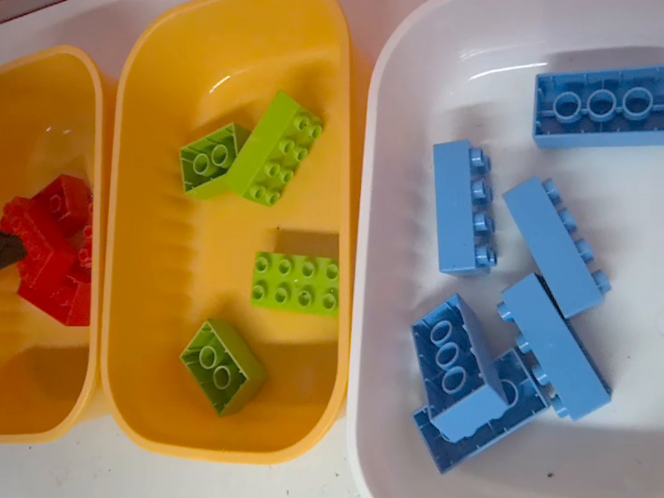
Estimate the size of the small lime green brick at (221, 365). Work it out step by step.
Physical size ≈ 5.4 cm
Endpoints: (197, 332), (248, 401)
Size in the image = sqrt((248 - 197)^2 + (401 - 332)^2) = 86 px
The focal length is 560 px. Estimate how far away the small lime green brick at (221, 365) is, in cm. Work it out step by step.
Distance = focal length * physical size / size in the image = 560 * 5.4 / 86 = 35.2 cm
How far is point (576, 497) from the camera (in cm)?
27.6
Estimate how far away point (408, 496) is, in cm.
26.4
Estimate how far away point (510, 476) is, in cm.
29.0
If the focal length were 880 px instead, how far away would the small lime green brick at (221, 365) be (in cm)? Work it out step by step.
Distance = focal length * physical size / size in the image = 880 * 5.4 / 86 = 55.3 cm
